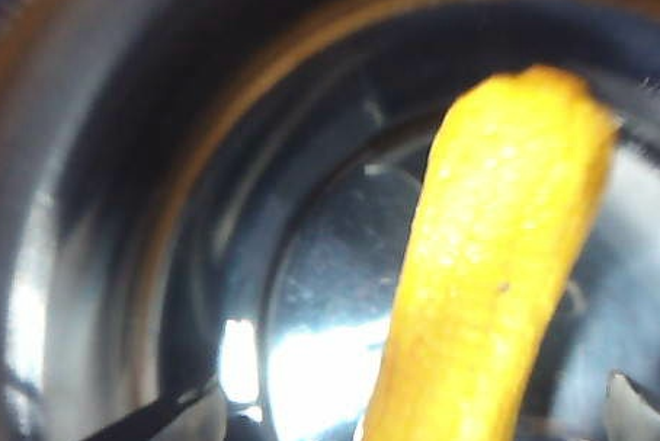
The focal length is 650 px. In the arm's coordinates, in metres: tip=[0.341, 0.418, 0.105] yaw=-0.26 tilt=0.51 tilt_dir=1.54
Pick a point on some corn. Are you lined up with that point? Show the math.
Corn: at (486, 336)
Spot straight below the gripper: (415, 388)
Error right in the image ≈ 0.015 m
Error up in the image ≈ 0.010 m
Image right, in the arm's axes = (cos(yaw), sin(yaw)) = (cos(-0.26), sin(-0.26)) = (0.966, -0.257)
Image up, in the arm's axes = (-sin(yaw), cos(yaw)) = (0.257, 0.966)
Move = error right × image right + error up × image up = 0.015 × (0.966, -0.257) + 0.010 × (0.257, 0.966) = (0.017, 0.006) m
Target = tip + move = (0.341, 0.418) + (0.017, 0.006) = (0.358, 0.424) m
Length of the move = √(0.017² + 0.006²) = 0.018 m
Lined up (within 0.02 m)? 0.018 < 0.02, so yes
